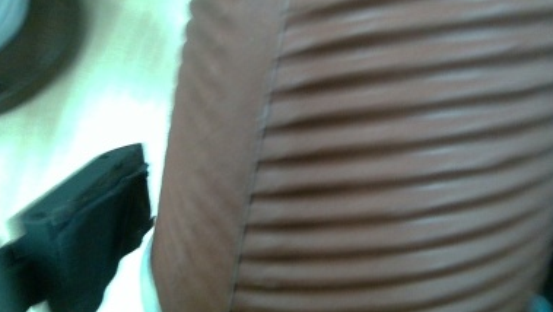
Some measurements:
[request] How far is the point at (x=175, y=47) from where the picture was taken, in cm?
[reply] 16.2cm
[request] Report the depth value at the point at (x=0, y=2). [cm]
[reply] 12.8cm
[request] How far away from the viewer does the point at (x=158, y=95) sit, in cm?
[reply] 15.5cm
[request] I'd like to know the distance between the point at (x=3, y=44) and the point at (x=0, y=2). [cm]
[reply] 1.8cm
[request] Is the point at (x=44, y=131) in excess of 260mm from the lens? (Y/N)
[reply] N
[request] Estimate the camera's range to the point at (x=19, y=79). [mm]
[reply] 137mm
